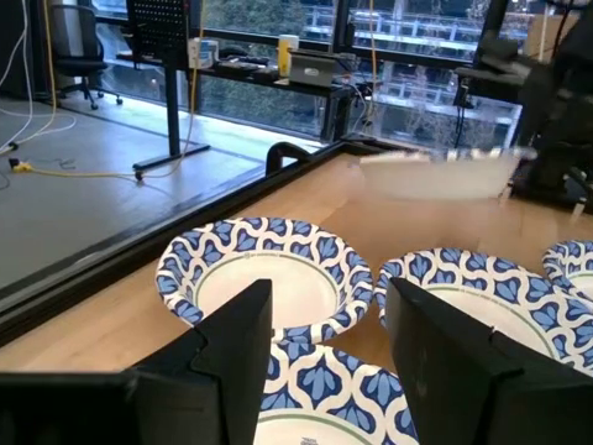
Is it pixel (40, 132) or pixel (225, 284) that's farther from the camera? Reply in plain English.
It's pixel (40, 132).
Is it pixel (31, 53) or pixel (467, 365) that's farther from the camera? Reply in plain English.
It's pixel (31, 53).
